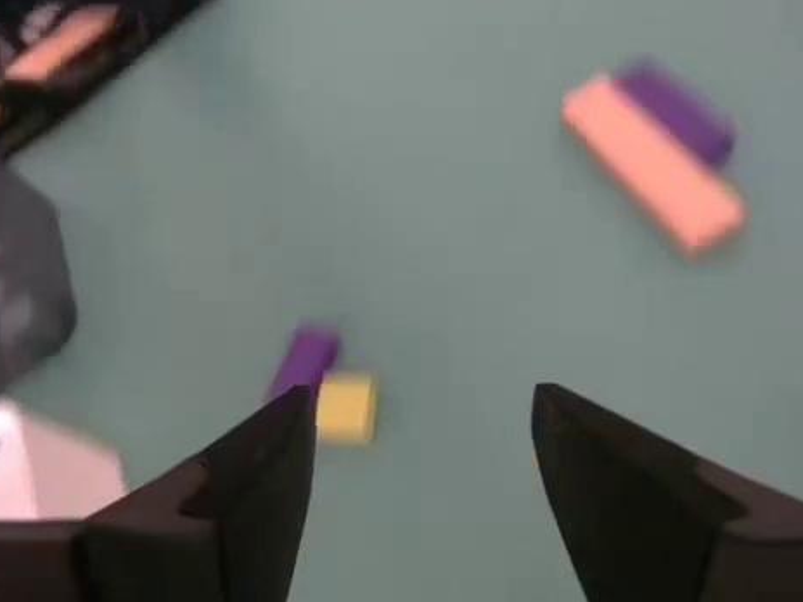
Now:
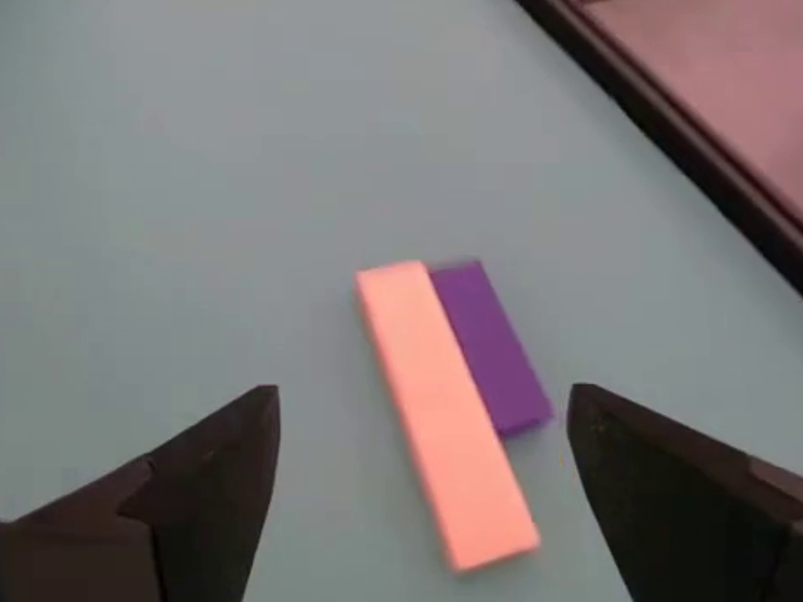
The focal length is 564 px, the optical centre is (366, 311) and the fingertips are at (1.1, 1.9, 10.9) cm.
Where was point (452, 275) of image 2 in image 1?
[632, 81]
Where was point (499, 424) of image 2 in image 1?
[705, 155]
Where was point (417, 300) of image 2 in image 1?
[612, 101]
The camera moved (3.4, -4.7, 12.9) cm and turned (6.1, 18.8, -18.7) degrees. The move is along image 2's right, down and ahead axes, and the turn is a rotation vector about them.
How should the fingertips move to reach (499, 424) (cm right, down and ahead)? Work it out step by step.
Match in image 1: (705, 155)
Lens distortion: small
Without the rotation = (705, 155) rotated by (-6.1, -18.8, 18.7) degrees = (505, 305)
Shift in y = 305 - 424 = -119 px
Pixels from centre = 305 - 311 = -6 px
Depth = (focal length · move down - pixels from centre · move ahead) / shift = (564 · (-4.7) - (-6) · 12.9) / (-119) = (-2650.8 - (-77.4)) / (-119) = -2573.4 / (-119) = 21.6 cm
Right of the camera = (x - centre x) · depth / focal length = (499 - 366) · 21.6 / 564 = 5.1 cm
Down from the camera = (y - centre y) · depth / focal length = (424 - 311) · 21.6 / 564 = 4.3 cm
From the fingertips = (right, down, depth) - fingertips = (5.1, 4.3, 21.6) - (1.1, 1.9, 10.9) = (4.0, 2.4, 10.7) cm
If I closed now, would that point be between the fingertips? no
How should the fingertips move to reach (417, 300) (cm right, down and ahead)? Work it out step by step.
Match in image 1: (612, 101)
Lens distortion: small
Without the rotation = (612, 101) rotated by (-6.1, -18.8, 18.7) degrees = (450, 233)
Shift in y = 233 - 300 = -67 px
Pixels from centre = 233 - 311 = -78 px
Depth = (focal length · move down - pixels from centre · move ahead) / shift = (564 · (-4.7) - (-78) · 12.9) / (-67) = (-2650.8 - (-1006.2)) / (-67) = -1644.6 / (-67) = 24.5 cm
Right of the camera = (x - centre x) · depth / focal length = (417 - 366) · 24.5 / 564 = 2.2 cm
Down from the camera = (y - centre y) · depth / focal length = (300 - 311) · 24.5 / 564 = -0.5 cm
From the fingertips = (right, down, depth) - fingertips = (2.2, -0.5, 24.5) - (1.1, 1.9, 10.9) = (1.1, -2.4, 13.6) cm
If I closed now, would that point be between the fingertips? no
